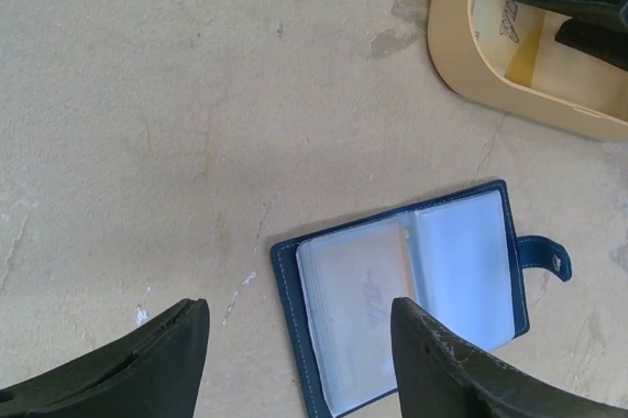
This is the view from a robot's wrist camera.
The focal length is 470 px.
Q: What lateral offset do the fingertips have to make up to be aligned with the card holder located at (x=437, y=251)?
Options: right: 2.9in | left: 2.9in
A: right: 2.9in
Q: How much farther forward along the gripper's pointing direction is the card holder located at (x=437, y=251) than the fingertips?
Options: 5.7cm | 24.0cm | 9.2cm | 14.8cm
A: 9.2cm
